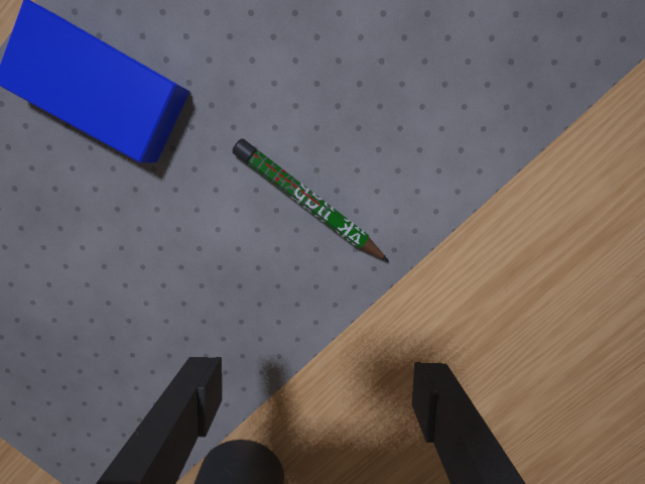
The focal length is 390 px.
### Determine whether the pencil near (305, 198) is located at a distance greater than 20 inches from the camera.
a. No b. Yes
a

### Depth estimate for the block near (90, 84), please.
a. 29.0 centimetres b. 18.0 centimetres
b

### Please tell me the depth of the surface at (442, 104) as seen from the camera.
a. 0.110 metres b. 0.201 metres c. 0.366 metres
b

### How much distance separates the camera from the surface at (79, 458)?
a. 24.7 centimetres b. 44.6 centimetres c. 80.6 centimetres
a

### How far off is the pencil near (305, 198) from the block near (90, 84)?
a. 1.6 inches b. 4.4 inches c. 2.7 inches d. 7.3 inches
b

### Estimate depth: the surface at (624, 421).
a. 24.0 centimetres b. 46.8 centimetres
a

